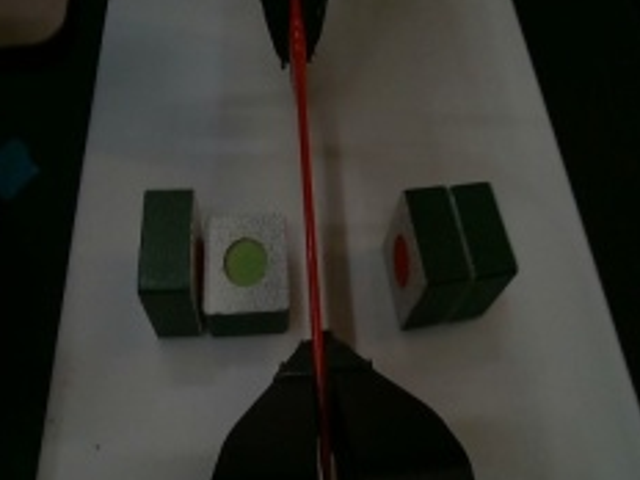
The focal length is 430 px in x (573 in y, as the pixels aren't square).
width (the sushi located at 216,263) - 0.031 m
